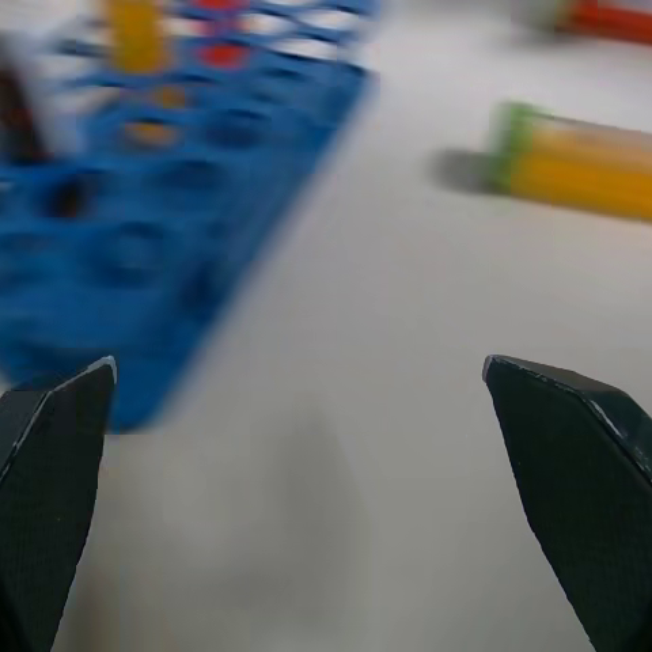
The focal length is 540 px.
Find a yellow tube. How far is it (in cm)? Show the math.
Position in the image: (563, 162)
Edge pixels: (585, 208), (603, 126)
Size in the image = √((603 - 585)² + (208 - 126)²) = 84 px
Physical size ≈ 3.3 cm
Depth = focal length · physical size / size in the image = 540 · 3.3 / 84 = 21.2 cm
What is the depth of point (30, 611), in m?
0.065
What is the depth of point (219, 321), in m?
0.194
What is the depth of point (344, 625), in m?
0.126
